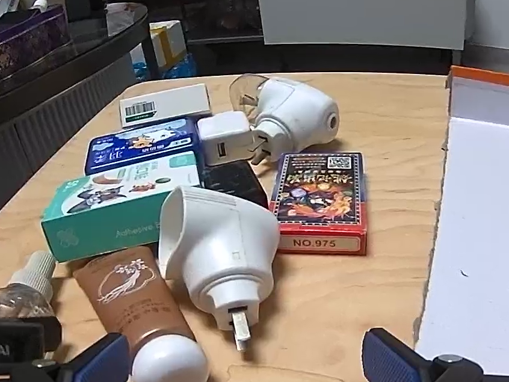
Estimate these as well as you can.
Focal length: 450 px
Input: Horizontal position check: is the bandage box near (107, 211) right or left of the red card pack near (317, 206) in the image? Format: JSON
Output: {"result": "left"}
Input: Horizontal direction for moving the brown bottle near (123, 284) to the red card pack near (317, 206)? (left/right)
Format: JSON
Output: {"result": "right"}
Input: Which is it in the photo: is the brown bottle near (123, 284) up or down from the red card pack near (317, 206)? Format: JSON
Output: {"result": "down"}
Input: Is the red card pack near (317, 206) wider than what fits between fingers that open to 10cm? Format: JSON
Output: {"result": false}
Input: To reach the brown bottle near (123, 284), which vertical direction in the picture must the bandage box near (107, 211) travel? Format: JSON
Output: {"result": "down"}
